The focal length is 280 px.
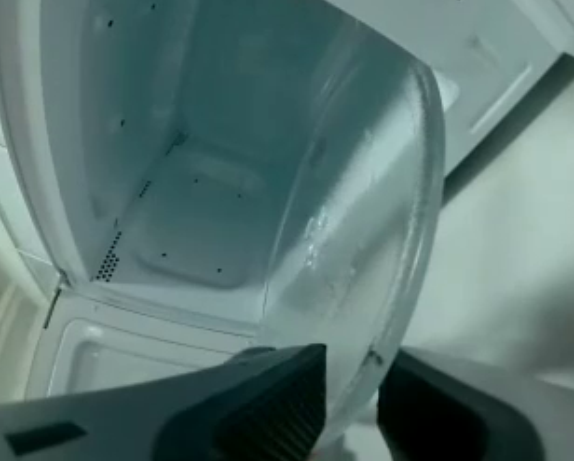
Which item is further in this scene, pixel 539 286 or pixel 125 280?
pixel 125 280

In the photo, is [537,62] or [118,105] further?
[118,105]

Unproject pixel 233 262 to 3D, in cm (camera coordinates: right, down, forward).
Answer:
(-6.3, 3.8, 34.3)

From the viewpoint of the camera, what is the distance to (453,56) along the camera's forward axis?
85 millimetres

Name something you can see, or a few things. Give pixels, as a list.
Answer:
- plate (369, 202)

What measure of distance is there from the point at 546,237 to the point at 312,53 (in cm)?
29.8

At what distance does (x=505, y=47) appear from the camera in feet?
0.248

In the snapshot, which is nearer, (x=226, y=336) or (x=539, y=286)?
(x=539, y=286)

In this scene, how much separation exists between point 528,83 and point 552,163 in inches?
1.62

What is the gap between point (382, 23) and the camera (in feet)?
0.274

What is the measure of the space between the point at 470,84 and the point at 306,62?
250mm

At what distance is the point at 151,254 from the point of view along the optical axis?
1.012 feet

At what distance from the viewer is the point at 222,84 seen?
1.106ft

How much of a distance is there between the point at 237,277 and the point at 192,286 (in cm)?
5.1

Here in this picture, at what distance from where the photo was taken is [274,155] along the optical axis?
41.9 cm

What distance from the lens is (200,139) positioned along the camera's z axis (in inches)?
16.26

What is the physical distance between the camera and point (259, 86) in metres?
0.331

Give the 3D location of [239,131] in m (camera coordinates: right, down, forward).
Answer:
(-0.071, -0.138, 0.392)
